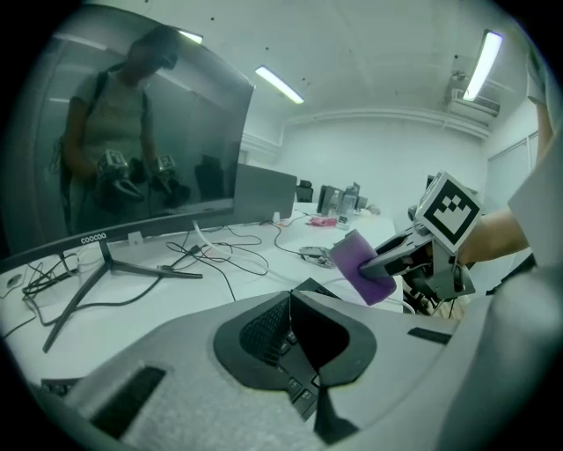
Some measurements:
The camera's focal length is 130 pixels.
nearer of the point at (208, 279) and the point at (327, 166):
the point at (208, 279)
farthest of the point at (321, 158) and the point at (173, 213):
the point at (321, 158)
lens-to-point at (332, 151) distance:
2.85 meters
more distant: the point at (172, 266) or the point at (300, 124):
the point at (300, 124)
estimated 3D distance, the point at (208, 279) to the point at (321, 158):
3.46 meters
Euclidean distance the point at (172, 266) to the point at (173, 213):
0.12 meters
